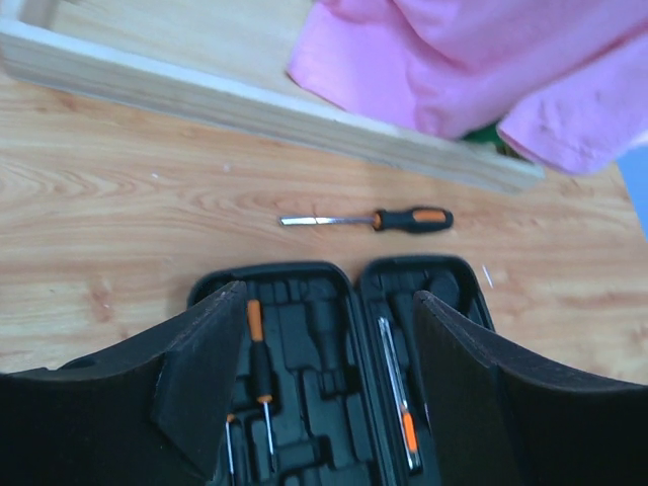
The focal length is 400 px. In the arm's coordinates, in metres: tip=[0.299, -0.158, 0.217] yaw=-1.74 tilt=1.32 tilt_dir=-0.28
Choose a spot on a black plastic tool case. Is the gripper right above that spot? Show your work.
Black plastic tool case: at (334, 409)
Going straight down, the gripper lands at: (229, 362)
Error right in the image ≈ 0.084 m
Error up in the image ≈ -0.033 m
Image right, in the arm's axes = (cos(yaw), sin(yaw)) = (cos(-1.74), sin(-1.74)) = (-0.168, -0.986)
Image up, in the arm's axes = (-sin(yaw), cos(yaw)) = (0.986, -0.168)
Move = error right * image right + error up * image up = 0.084 * (-0.168, -0.986) + (-0.033) * (0.986, -0.168) = (-0.047, -0.077) m
Goal = tip + move = (0.299, -0.158) + (-0.047, -0.077) = (0.252, -0.235) m
Distance to move = sqrt((-0.047)^2 + (-0.077)^2) = 0.090 m
Lined up (within 0.02 m)? 0.090 >= 0.02, so no
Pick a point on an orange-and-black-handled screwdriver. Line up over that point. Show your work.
Orange-and-black-handled screwdriver: at (419, 220)
Going straight down, the gripper lands at: (229, 362)
Error right in the image ≈ 0.174 m
Error up in the image ≈ 0.156 m
Image right, in the arm's axes = (cos(yaw), sin(yaw)) = (cos(-1.74), sin(-1.74)) = (-0.168, -0.986)
Image up, in the arm's axes = (-sin(yaw), cos(yaw)) = (0.986, -0.168)
Move = error right * image right + error up * image up = 0.174 * (-0.168, -0.986) + 0.156 * (0.986, -0.168) = (0.125, -0.198) m
Goal = tip + move = (0.299, -0.158) + (0.125, -0.198) = (0.424, -0.356) m
Distance to move = sqrt(0.125^2 + (-0.198)^2) = 0.234 m
Lined up to begin with (within 0.02 m)? 0.234 >= 0.02, so no
